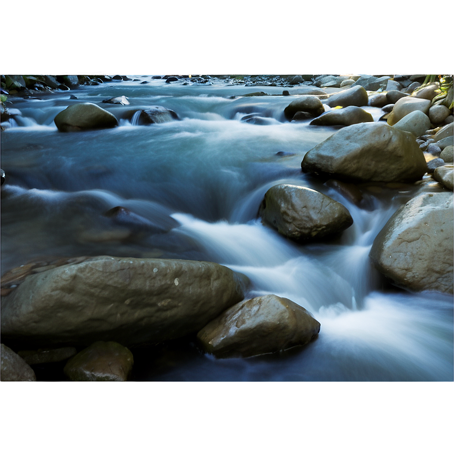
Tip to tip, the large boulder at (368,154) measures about 2.4 ft.
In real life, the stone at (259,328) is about 1.7 ft long.
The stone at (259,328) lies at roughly 7.9 ft from the camera.
